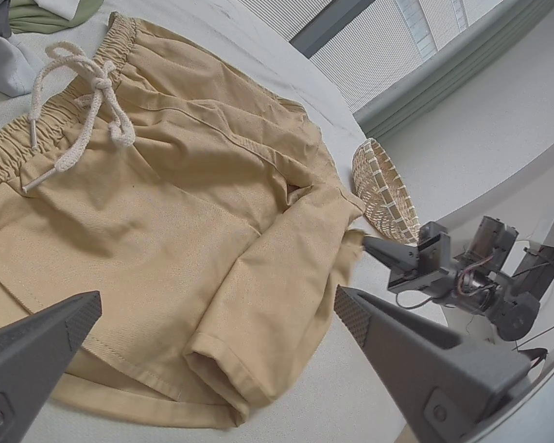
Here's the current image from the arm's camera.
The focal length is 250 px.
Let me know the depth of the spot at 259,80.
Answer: The depth is 447 millimetres.
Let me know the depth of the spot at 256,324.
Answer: The depth is 177 millimetres.
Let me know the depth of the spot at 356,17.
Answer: The depth is 1092 millimetres.
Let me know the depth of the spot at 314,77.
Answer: The depth is 985 millimetres.
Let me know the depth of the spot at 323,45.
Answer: The depth is 1207 millimetres.
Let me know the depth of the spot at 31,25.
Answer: The depth is 106 millimetres.
